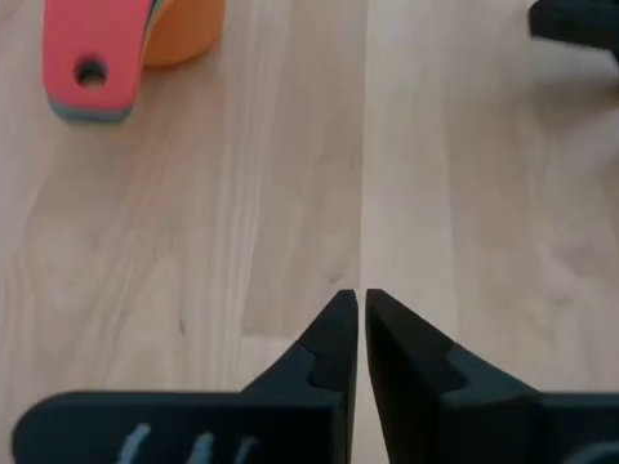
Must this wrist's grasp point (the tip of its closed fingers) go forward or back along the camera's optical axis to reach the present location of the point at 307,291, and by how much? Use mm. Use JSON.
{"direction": "forward", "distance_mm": 67}

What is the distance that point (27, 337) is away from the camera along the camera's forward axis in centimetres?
15.1

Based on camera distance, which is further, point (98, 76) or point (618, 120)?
point (618, 120)

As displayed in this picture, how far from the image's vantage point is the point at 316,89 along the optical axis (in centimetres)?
22.6

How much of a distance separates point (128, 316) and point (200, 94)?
0.376 ft

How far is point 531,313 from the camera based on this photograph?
0.189 meters

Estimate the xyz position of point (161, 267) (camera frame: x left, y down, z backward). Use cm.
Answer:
(6.0, 1.4, -17.0)

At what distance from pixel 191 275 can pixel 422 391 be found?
127 mm

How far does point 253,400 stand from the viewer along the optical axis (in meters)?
0.035

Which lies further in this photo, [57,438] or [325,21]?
[325,21]

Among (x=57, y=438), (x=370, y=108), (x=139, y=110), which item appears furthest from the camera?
(x=370, y=108)

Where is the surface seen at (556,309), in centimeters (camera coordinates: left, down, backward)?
(-11.5, 3.6, -19.2)

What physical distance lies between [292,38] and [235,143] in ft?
0.270

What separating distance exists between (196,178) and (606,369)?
203mm

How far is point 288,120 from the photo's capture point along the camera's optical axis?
21.4cm

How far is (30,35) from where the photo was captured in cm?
20.9

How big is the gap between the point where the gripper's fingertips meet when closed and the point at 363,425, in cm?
7.2

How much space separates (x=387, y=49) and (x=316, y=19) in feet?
0.150

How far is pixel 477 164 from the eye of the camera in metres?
0.222

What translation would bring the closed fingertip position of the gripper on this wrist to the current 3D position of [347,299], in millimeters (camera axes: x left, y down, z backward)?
(3, -4, 11)

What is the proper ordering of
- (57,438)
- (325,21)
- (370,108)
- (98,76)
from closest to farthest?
(57,438) → (98,76) → (370,108) → (325,21)

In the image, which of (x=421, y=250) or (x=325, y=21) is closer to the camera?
(x=421, y=250)

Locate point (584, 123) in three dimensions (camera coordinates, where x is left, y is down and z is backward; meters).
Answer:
(-0.168, -0.066, -0.251)

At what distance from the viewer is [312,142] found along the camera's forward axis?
210 millimetres

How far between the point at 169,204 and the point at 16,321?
7.1cm

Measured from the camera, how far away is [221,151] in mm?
199

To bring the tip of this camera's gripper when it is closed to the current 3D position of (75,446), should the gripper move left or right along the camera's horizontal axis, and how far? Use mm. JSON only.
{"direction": "left", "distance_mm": 33}
